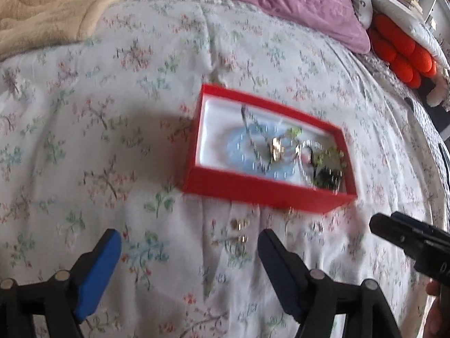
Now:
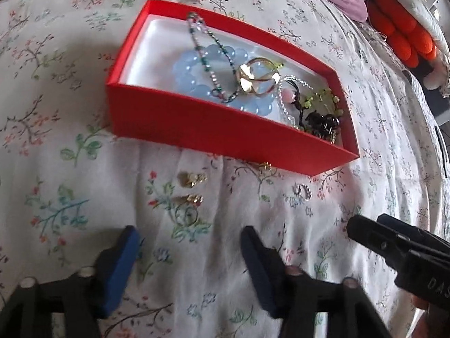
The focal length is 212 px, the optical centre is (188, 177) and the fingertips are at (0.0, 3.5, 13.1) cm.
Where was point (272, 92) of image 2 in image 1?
[294, 160]
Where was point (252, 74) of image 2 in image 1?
[281, 148]
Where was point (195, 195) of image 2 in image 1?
[243, 235]
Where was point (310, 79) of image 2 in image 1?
[321, 139]
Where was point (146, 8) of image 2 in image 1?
[201, 93]
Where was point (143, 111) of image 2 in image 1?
[212, 181]
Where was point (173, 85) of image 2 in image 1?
[228, 159]
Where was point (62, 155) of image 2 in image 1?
[146, 209]
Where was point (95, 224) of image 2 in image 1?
[174, 259]
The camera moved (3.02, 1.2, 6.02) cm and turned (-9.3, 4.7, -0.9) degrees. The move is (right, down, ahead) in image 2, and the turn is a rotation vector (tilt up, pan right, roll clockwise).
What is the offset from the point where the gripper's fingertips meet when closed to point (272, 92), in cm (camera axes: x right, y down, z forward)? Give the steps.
In image 1: (294, 160)
Lens distortion: too large to triangulate
Depth ≈ 13.3 cm
Right of the camera ≈ 6.0 cm
Down from the camera ≈ -6.0 cm
From the fingertips = (right, down, depth) - fingertips = (6.0, -6.0, 13.3) - (0.0, 3.5, 13.1) = (6.0, -9.5, 0.2) cm
Between the fingers? no
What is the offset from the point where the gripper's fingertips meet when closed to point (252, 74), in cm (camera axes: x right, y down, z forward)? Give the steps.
In image 1: (281, 148)
Lens distortion: too large to triangulate
Depth ≈ 13.4 cm
Right of the camera ≈ 4.6 cm
Down from the camera ≈ -7.4 cm
From the fingertips = (right, down, depth) - fingertips = (4.6, -7.4, 13.4) - (0.0, 3.5, 13.1) = (4.6, -10.9, 0.3) cm
Between the fingers? no
